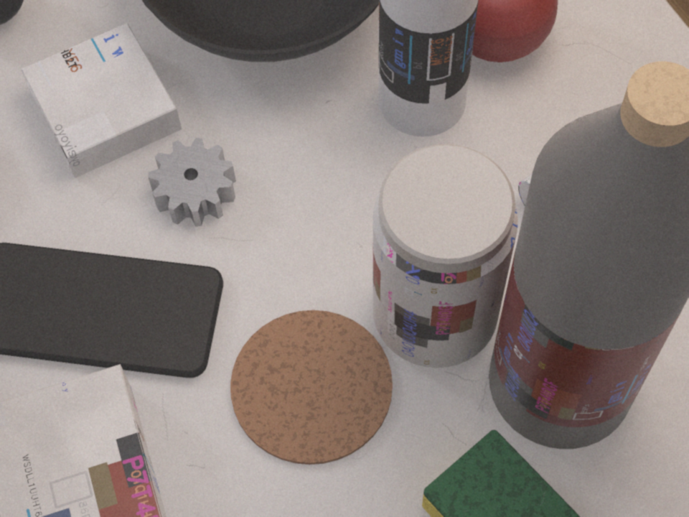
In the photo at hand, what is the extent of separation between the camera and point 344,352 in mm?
783

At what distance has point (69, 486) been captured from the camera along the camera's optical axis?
2.339 feet

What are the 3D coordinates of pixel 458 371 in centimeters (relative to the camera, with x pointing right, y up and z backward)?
(7.0, -6.9, -78.0)

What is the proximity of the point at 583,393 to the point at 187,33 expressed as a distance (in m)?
0.373

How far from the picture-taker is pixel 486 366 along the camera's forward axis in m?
0.782

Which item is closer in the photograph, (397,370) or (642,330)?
(642,330)

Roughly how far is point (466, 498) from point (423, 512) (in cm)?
3.9

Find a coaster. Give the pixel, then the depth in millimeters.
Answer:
(311,387), 773 millimeters

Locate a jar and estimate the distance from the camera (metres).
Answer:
[441,253], 0.655 metres

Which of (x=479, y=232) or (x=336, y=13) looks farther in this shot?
(x=336, y=13)

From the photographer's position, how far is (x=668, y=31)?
890 millimetres

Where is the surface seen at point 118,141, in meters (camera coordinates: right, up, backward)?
(-0.148, 0.077, -0.837)

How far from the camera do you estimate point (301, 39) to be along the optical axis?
0.887m

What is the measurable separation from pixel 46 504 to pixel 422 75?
0.340 m

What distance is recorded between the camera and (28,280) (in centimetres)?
80.5

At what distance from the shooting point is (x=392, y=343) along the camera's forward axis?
77.0cm

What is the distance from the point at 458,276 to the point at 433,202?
4.1 cm

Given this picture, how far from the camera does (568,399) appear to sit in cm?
68.4
